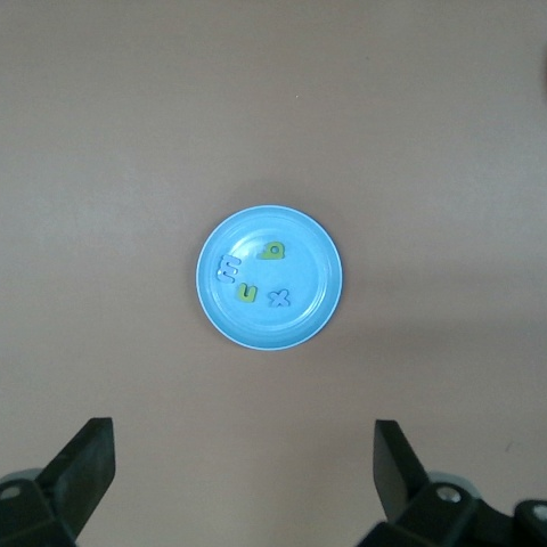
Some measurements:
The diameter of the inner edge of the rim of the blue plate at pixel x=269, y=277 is 187 mm.
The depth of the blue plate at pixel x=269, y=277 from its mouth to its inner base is 19 mm.
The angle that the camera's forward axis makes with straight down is 4°.
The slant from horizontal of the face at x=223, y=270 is 5°.
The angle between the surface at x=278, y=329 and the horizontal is 25°.
